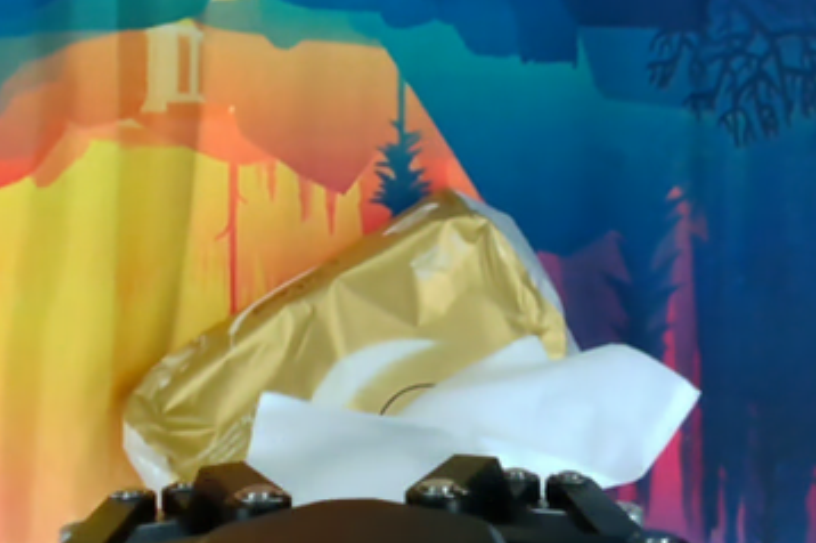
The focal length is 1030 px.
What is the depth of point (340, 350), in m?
0.304
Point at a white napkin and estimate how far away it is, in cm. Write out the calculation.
Location: (582, 414)
Endpoints: (254, 433), (693, 404)
Size in the image = √((693 − 254)² + (433 − 404)²) = 440 px
Physical size ≈ 11.3 cm
Distance from the camera = focal length × physical size / size in the image = 1030 × 11.3 / 440 = 26.5 cm
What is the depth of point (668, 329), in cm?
35.7
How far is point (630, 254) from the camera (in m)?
0.355
